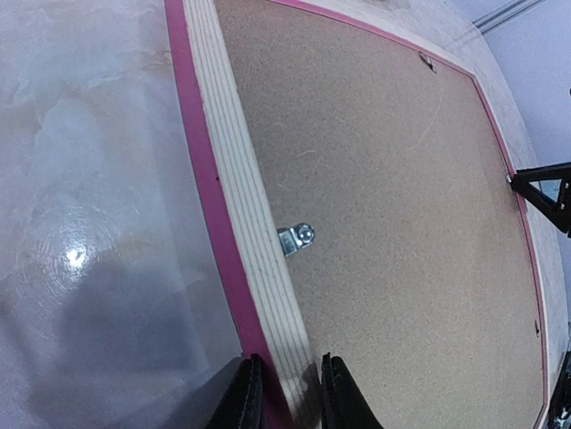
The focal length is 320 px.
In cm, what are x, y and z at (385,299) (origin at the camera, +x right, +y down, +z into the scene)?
(4.4, 3.8, 13.3)

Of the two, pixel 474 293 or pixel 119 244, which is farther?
pixel 474 293

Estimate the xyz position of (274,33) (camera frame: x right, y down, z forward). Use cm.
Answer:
(-0.6, -9.1, 14.0)

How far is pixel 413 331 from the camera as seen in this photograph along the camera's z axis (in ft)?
0.45

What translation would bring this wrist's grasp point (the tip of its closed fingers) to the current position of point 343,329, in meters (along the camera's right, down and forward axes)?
(0.021, -0.006, 0.023)

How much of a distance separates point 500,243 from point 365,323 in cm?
17.3

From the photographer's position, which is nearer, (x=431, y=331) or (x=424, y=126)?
(x=431, y=331)

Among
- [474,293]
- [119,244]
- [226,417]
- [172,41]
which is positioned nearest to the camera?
[226,417]

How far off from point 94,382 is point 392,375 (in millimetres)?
119

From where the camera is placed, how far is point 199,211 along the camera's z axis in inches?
4.14

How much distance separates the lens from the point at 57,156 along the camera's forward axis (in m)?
0.08

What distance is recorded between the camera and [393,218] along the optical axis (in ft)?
0.49

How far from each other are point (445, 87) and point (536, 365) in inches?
11.91

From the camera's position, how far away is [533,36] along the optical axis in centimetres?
48.1

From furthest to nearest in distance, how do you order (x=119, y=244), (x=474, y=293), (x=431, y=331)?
1. (x=474, y=293)
2. (x=431, y=331)
3. (x=119, y=244)

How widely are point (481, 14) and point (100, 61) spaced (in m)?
0.79

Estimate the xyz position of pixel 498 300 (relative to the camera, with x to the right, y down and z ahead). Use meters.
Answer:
(0.161, 0.065, 0.196)

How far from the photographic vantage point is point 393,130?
0.17 meters

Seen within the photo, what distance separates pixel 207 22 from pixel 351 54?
3.79 inches

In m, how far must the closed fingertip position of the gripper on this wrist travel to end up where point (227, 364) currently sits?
0.02

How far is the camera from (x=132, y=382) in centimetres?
7.9

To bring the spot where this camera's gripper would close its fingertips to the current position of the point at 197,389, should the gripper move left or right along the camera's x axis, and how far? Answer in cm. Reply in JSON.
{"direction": "left", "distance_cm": 3.0}

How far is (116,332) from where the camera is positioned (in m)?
0.08

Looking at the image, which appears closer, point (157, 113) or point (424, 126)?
point (157, 113)

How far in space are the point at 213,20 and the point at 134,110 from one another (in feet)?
0.16

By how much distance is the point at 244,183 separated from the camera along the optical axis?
3.79 inches

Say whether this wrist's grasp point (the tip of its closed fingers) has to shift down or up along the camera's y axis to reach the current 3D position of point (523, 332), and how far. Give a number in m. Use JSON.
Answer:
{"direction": "down", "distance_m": 0.057}
